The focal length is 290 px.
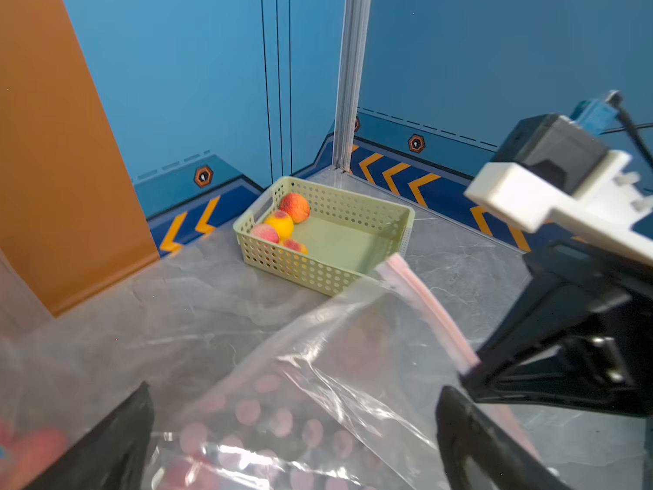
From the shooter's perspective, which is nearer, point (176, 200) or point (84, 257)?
point (84, 257)

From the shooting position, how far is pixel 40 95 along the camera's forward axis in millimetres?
337

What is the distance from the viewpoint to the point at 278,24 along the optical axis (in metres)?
0.568

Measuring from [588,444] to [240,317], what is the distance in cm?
48.1

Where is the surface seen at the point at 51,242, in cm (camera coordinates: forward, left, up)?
(41.5, 43.2, 0.3)

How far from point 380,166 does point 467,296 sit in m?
0.450

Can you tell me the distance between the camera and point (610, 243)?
157 mm

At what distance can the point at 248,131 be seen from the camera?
0.621m

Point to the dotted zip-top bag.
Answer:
(340,366)

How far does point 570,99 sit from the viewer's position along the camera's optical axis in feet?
1.842

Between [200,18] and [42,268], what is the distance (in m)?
0.457

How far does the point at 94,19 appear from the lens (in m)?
0.349

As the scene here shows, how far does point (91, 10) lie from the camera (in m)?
0.344

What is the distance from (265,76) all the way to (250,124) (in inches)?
3.78

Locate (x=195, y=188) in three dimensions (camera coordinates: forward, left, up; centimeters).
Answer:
(57.9, 27.4, 11.0)

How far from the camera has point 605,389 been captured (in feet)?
0.561

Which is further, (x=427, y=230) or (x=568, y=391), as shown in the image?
(x=427, y=230)

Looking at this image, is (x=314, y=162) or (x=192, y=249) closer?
(x=192, y=249)
